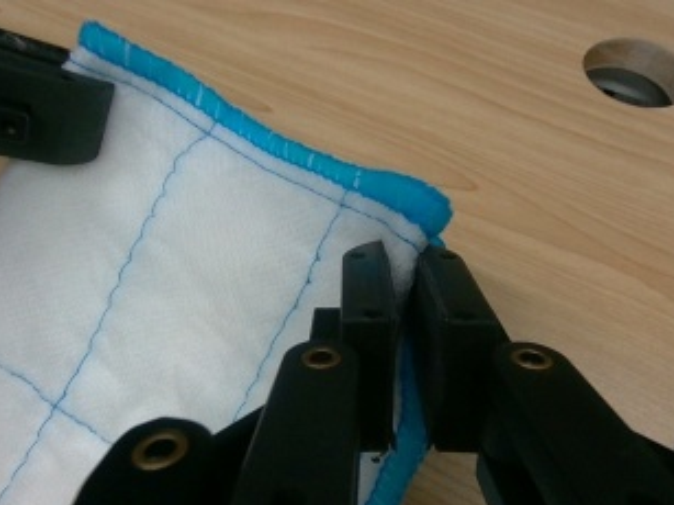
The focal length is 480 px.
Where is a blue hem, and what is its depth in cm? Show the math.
Location: (398, 192)
Opposite edges: (82, 31), (449, 221)
Size in the image = √((449 - 82)² + (221 - 31)²) = 413 px
Physical size ≈ 8.9 cm
Distance = focal length × physical size / size in the image = 480 × 8.9 / 413 = 10.3 cm
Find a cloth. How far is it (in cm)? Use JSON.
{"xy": [152, 268], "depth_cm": 11.4}
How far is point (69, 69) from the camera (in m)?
0.103
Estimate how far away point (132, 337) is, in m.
0.114
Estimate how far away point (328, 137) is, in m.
0.208
